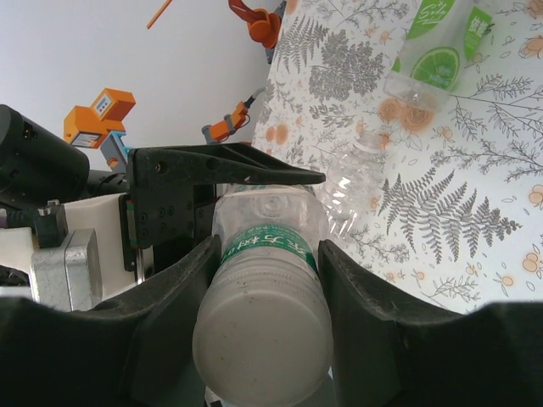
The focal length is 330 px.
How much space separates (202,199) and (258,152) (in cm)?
5.6

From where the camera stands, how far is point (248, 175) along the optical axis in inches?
8.53

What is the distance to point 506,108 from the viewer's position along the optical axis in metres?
0.31

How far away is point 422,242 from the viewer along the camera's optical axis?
0.38 m

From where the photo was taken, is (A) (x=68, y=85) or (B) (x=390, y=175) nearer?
(B) (x=390, y=175)

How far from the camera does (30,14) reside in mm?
511

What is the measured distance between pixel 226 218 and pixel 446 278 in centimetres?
29.4

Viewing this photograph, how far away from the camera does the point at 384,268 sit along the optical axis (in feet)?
1.38

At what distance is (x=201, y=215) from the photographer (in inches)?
9.61

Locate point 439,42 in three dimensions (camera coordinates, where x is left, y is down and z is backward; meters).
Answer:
(-0.155, -0.149, -0.309)

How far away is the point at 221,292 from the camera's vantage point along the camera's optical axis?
9.2cm

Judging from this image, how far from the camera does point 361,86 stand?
463mm

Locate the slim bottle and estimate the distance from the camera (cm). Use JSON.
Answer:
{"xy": [263, 330], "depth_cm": 8.6}

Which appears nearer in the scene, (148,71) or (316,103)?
(316,103)

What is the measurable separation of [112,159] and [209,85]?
0.25 metres

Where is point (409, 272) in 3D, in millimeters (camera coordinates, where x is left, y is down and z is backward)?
(-161, 83, -392)

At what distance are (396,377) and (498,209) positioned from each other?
31.9 cm

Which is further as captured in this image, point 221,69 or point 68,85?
point 221,69
